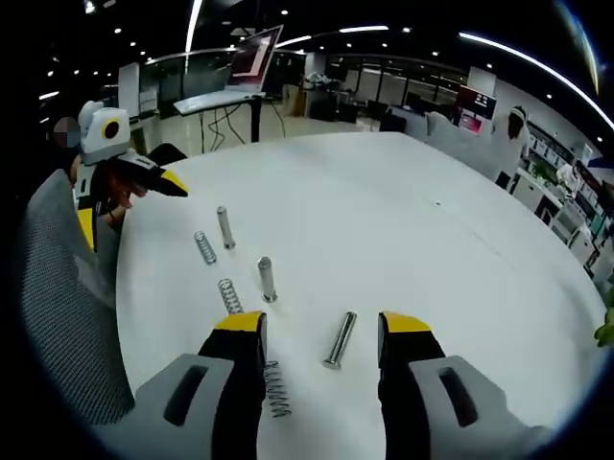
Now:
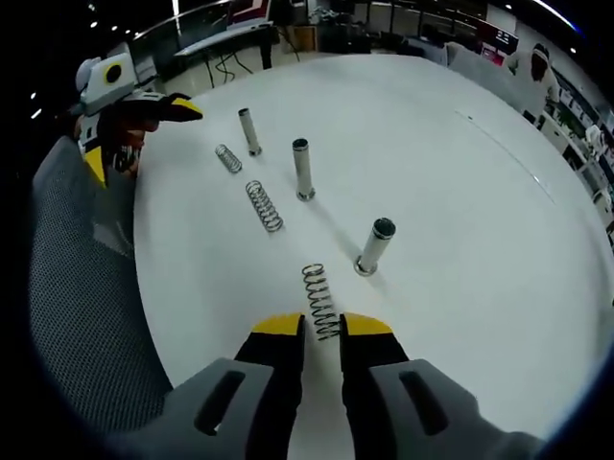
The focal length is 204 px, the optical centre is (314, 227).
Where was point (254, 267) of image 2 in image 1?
hidden
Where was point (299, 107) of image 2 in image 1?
[275, 198]
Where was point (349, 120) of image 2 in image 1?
[318, 217]
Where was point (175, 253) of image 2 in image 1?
[154, 326]
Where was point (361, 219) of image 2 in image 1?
[315, 323]
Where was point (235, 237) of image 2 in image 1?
[207, 325]
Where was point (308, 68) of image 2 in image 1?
[291, 147]
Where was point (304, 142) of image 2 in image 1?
[268, 260]
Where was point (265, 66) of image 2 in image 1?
[252, 138]
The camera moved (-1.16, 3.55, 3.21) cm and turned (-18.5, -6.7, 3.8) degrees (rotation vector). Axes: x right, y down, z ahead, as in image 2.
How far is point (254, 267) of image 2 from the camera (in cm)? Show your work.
In image 1: hidden, so can't triangulate
Depth by eye ≈ 14.7 cm
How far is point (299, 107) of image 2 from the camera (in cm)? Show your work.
In image 1: (275, 198)
Lens distortion: too large to triangulate
Depth by eye ≈ 28.2 cm
